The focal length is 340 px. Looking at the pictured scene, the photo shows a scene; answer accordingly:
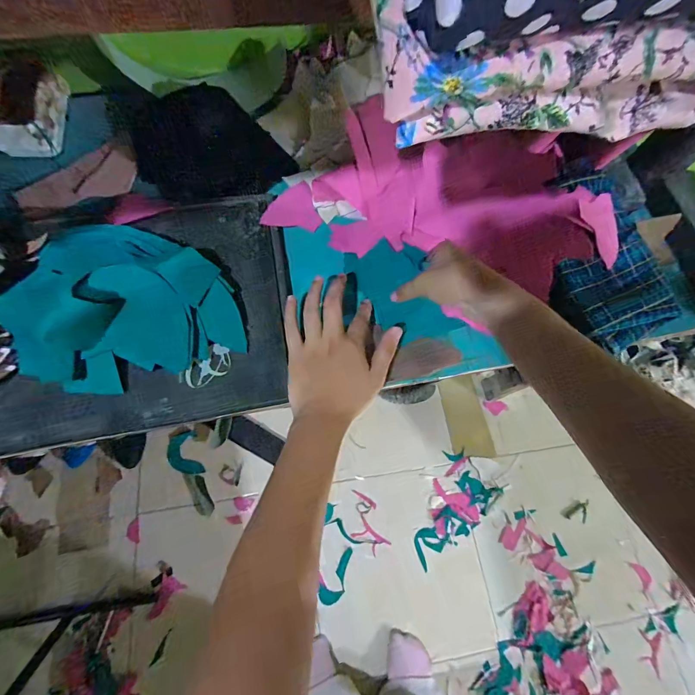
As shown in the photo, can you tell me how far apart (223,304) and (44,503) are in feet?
2.994

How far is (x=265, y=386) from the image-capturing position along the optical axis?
0.321 meters

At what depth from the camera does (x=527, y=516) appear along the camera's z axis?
0.886 metres

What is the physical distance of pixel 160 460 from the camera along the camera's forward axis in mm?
899

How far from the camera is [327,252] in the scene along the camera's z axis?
0.389 meters

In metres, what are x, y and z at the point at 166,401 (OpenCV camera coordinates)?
(-0.167, 0.049, 0.315)

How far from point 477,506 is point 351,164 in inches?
33.58

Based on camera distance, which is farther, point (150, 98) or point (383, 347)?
point (150, 98)

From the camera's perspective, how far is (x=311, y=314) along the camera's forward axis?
0.322 m

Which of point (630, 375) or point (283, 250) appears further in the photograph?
point (283, 250)

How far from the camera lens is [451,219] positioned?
1.317 ft

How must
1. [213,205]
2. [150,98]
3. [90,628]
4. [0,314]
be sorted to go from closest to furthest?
1. [0,314]
2. [213,205]
3. [150,98]
4. [90,628]

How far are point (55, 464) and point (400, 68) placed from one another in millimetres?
1113

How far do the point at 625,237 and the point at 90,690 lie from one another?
126.1 centimetres

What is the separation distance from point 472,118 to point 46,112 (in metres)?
0.496

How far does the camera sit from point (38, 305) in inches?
11.83

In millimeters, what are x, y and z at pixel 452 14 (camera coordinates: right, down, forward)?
(34, -108, 111)

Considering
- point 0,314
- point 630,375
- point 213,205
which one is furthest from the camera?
point 213,205

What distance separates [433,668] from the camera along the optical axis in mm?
765

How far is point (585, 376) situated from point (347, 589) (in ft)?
2.641

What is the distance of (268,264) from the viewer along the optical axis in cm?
36.8

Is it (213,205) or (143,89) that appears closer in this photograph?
(213,205)

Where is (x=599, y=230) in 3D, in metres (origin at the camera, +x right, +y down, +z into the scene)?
(0.257, -0.120, 0.348)
